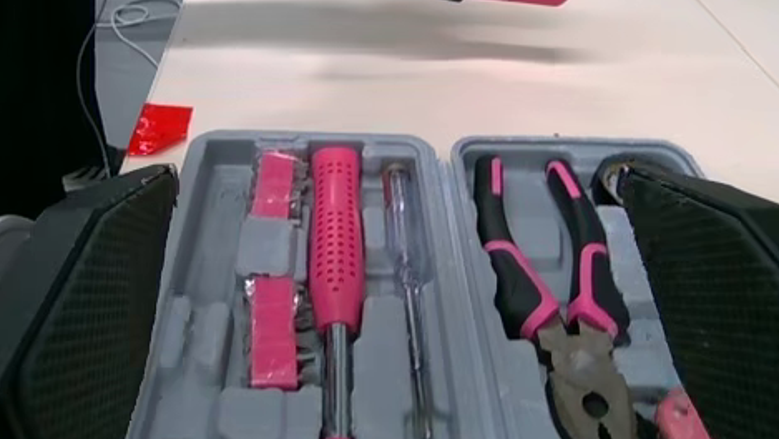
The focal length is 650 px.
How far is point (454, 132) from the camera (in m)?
0.352
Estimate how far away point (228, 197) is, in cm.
30.0
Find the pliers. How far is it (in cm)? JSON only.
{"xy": [587, 389], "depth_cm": 21.9}
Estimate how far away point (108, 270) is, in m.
0.074
